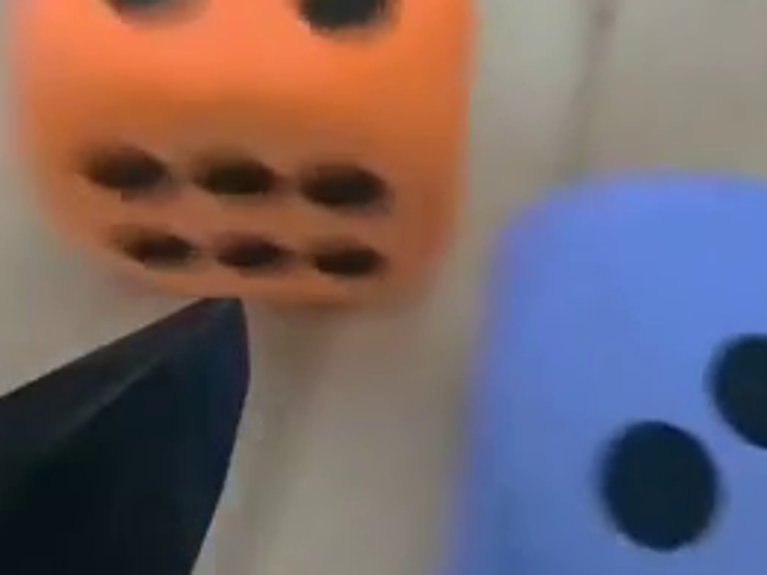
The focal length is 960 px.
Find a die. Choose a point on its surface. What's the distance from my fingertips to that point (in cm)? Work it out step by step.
Where the fingertips would meet: at (596, 339), depth ≈ 10.9 cm
Die: at (240, 10), depth ≈ 15.8 cm
Forward = object depth − fingertip depth = 15.8 − 10.9 = 4.9 cm
Right of the fingertips ≈ -5.4 cm
Down from the fingertips ≈ -4.6 cm
Straight-line distance = √(forward² + right² + down²) = √(4.9² + (-5.4)² + (-4.6)²) = 8.6 cm
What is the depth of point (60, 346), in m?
0.207
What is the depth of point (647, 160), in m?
0.251
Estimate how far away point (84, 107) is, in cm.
15.6
